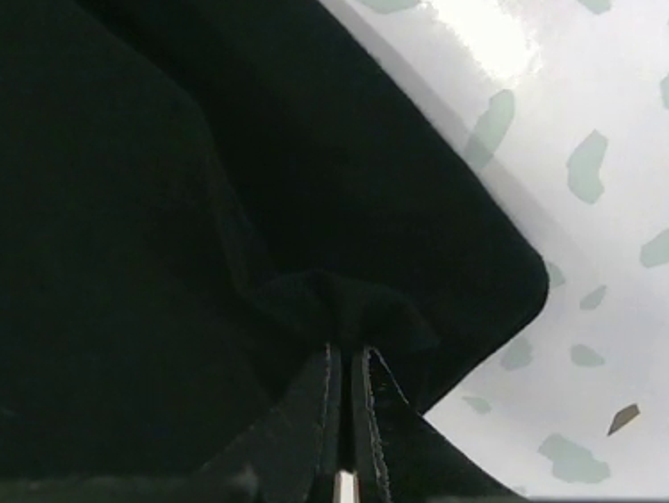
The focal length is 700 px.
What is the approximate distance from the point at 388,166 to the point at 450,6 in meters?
0.040

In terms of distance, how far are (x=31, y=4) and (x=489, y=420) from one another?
6.42 inches

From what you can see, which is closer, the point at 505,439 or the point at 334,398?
the point at 334,398

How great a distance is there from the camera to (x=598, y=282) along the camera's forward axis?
0.619 ft

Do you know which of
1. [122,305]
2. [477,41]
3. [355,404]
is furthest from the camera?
[122,305]

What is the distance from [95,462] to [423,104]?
144mm

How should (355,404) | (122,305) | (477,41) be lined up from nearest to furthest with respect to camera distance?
1. (355,404)
2. (477,41)
3. (122,305)

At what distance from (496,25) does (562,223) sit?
0.176 ft

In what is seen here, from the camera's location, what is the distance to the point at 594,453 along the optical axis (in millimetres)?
211

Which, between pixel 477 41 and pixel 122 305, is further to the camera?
pixel 122 305

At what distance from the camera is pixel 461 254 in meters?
0.183

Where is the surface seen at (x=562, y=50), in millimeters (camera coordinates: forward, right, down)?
(165, 54, -47)

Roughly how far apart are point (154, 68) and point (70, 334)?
0.080 meters

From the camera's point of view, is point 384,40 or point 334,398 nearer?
point 334,398

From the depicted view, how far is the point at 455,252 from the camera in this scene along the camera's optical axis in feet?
0.600

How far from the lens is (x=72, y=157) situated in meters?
0.177

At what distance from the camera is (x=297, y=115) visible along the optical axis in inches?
6.72

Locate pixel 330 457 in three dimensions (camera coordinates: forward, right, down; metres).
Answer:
(0.089, 0.000, 0.026)

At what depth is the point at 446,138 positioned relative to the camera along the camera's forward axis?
17.4 cm

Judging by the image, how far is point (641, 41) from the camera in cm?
16.4

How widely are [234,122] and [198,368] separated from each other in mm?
72

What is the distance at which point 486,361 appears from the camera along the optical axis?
199 millimetres

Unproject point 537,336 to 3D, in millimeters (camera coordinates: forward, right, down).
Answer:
(196, 57, 24)
